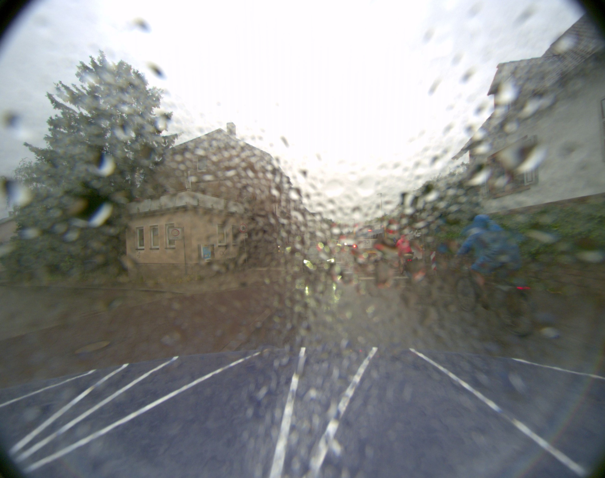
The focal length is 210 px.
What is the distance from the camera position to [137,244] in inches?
528

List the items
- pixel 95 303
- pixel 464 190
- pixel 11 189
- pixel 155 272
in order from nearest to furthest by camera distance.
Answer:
pixel 95 303 < pixel 464 190 < pixel 155 272 < pixel 11 189

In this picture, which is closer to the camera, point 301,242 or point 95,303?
point 95,303

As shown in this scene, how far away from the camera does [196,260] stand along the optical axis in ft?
37.9

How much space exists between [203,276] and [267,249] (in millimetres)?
4634

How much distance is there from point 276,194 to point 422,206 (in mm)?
10589

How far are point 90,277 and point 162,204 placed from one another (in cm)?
980

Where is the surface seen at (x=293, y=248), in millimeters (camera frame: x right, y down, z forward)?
(-1076, 767, 23078)

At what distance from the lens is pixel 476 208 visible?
36.8 feet

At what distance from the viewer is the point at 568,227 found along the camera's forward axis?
204 inches

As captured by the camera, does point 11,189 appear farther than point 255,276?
Yes

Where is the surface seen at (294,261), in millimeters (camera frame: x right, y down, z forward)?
(-778, 1753, 18597)

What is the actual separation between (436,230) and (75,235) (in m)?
21.7

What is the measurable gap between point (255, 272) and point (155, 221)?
21.4 feet

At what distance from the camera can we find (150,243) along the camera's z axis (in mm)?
12806

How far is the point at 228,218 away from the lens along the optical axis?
14.0 metres

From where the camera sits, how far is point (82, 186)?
486 inches

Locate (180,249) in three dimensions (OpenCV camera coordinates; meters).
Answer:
(-6.70, 0.44, 11.58)

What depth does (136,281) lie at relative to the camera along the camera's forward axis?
1334 cm

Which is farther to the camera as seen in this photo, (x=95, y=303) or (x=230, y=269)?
(x=230, y=269)

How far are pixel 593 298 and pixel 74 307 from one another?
1555 centimetres

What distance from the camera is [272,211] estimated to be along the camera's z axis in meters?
16.5

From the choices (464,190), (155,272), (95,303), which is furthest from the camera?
(155,272)
